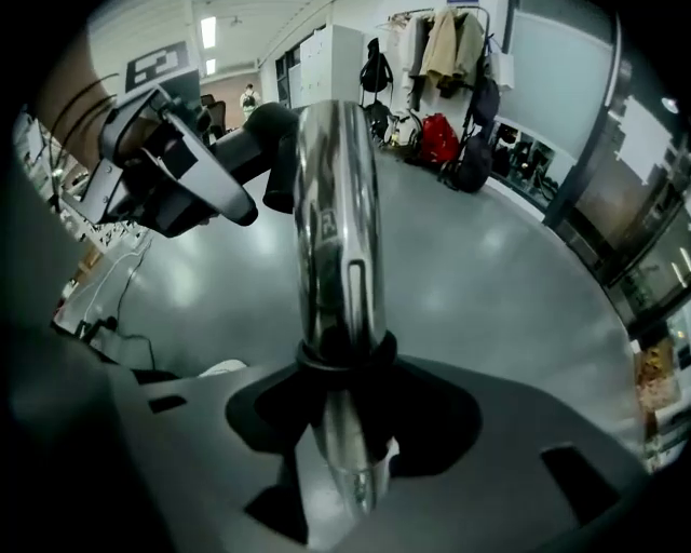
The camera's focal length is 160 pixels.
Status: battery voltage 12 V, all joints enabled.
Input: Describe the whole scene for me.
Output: A dark gripper holds a shiny metal object in the foreground, with another dark device bearing a black-and-white marker at the left. Behind them is a room with a smooth grey floor, a rack of clothes and bags, pale cabinets, and glass panels on the right. A person can be seen far off in the background.
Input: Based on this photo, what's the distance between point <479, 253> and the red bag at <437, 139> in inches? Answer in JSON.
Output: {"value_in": 37.5}
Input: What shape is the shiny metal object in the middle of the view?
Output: It is a long, upright cylinder.
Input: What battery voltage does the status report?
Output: The reported battery voltage is 12 V.
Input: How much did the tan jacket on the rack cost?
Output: Can't tell from a photo.
